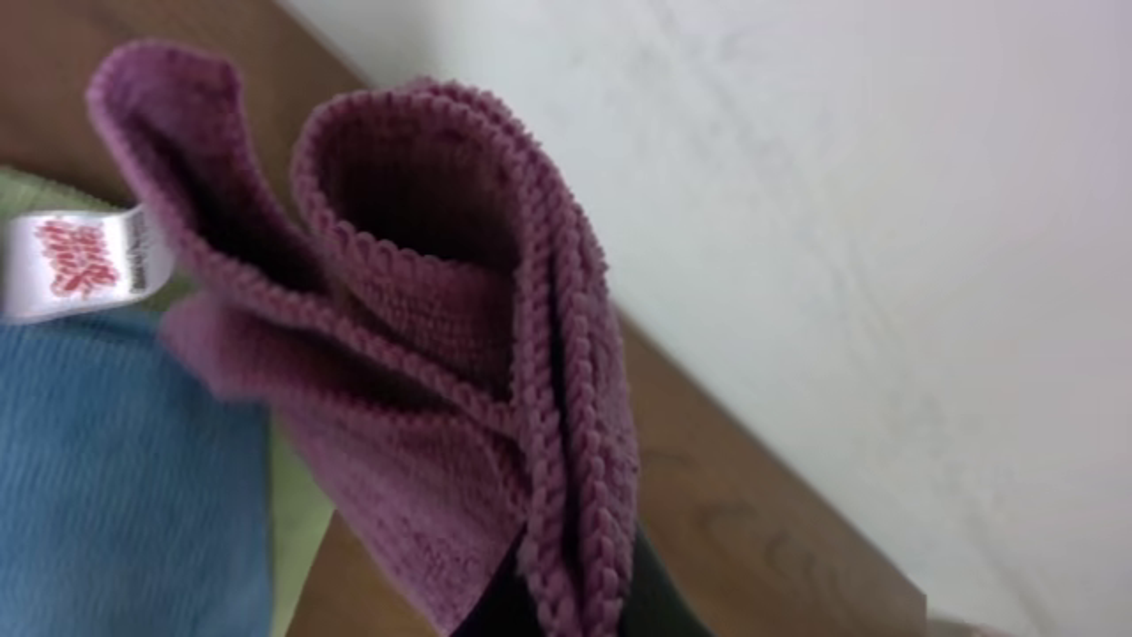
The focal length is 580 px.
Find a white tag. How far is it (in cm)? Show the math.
Pixel: (89, 262)
Edge pixels: (77, 212), (91, 310)
Apparent span = √((91 - 77)² + (310 - 212)²) = 99 px
Physical span ≈ 3.3 cm
Depth = focal length × physical span / apparent span = 580 × 3.3 / 99 = 19.3 cm
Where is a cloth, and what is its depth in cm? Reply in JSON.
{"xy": [29, 193], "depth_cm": 19.7}
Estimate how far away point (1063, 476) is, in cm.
56.5
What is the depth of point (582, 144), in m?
0.35
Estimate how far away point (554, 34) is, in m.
0.30
